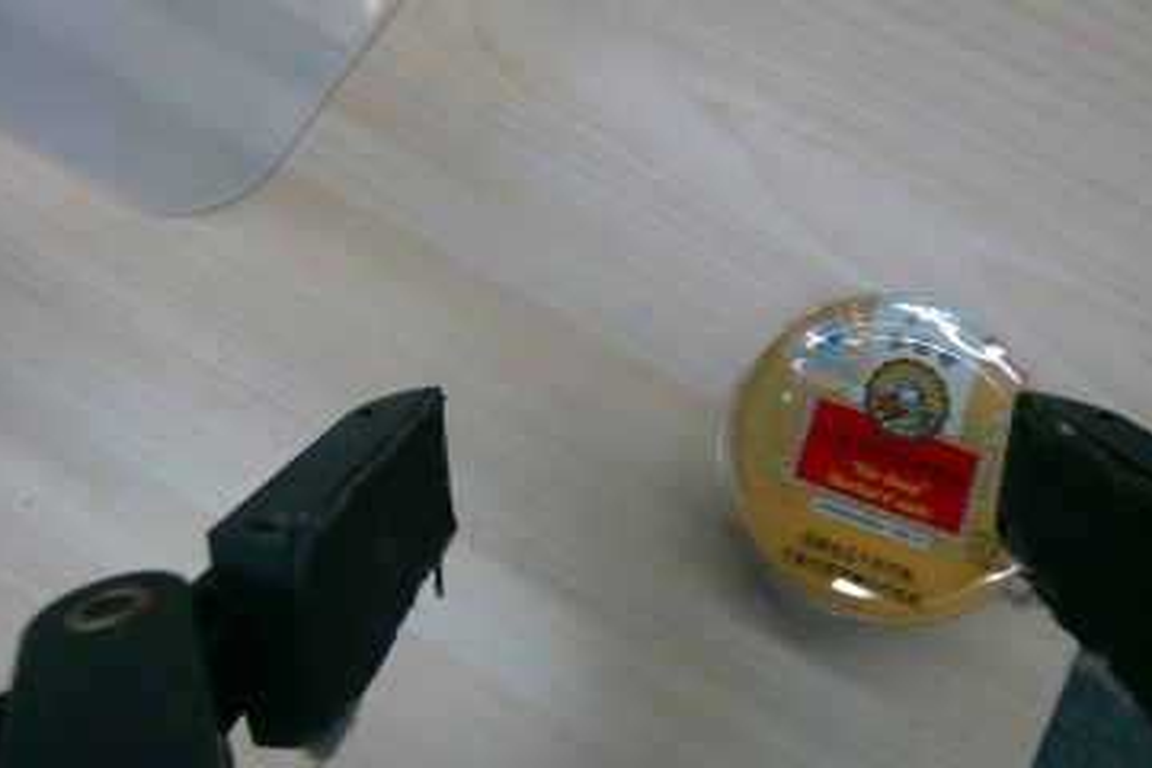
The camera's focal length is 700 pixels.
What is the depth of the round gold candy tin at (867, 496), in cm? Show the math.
Real size: about 6.7 cm
Endpoints: (861, 614), (878, 295)
Size in pixels = sqrt((878 - 861)^2 + (614 - 295)^2) = 319 px
Depth = focal length * real size / size in pixels = 700 * 6.7 / 319 = 14.7 cm
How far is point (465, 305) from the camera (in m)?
0.172
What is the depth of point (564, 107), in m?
0.183
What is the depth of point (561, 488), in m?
0.165
